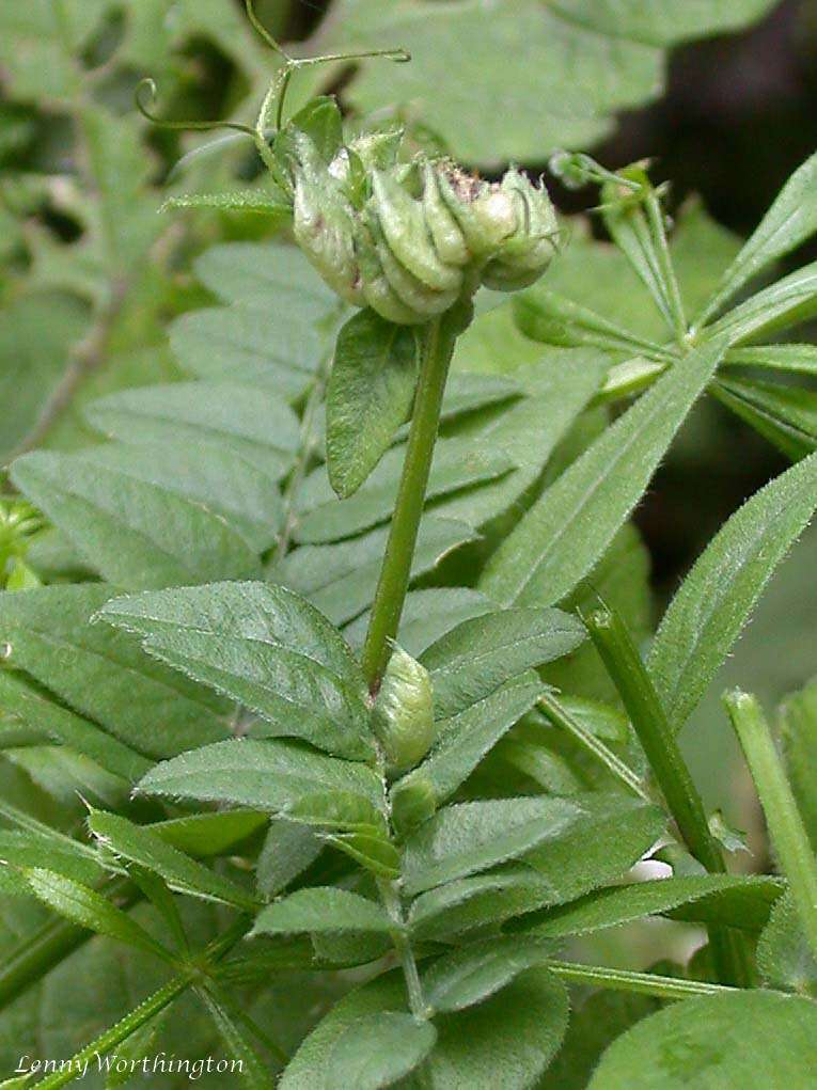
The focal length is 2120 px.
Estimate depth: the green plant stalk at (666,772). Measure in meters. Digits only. 0.198
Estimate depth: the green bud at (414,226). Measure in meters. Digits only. 0.178
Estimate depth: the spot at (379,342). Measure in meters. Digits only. 0.189
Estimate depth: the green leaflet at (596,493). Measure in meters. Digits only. 0.218
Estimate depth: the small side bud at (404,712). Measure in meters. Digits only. 0.186
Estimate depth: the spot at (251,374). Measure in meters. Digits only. 0.261
